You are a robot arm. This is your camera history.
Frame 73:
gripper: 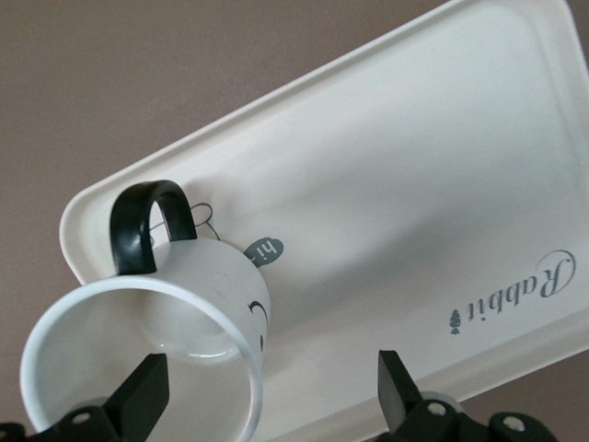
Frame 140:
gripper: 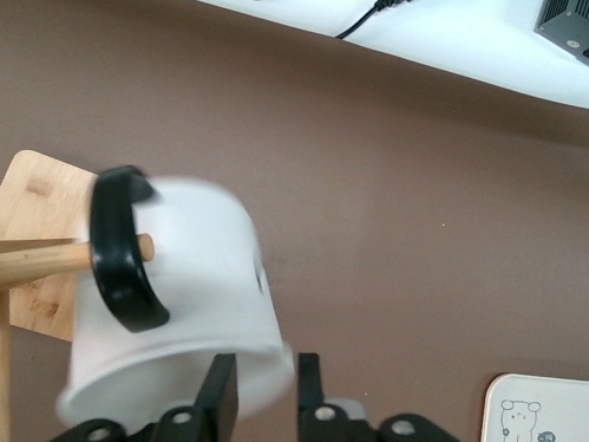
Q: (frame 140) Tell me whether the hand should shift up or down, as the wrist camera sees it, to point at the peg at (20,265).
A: Nudge it up.
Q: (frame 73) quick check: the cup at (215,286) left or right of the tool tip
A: It's left for the cup at (215,286).
